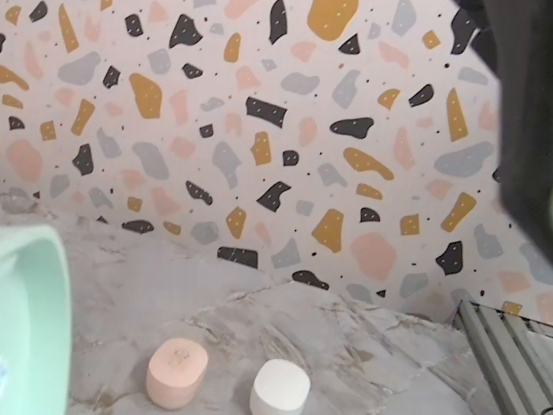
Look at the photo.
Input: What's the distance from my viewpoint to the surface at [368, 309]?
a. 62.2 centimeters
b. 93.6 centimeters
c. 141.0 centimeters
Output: a
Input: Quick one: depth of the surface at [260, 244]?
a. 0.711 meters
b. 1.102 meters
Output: a
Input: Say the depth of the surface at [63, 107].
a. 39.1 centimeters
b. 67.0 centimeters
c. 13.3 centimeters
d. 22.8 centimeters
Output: b
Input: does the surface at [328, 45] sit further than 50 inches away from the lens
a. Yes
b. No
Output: b
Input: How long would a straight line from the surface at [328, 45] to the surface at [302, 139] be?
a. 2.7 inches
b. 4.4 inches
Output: b
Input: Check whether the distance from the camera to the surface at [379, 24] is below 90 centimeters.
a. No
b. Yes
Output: b
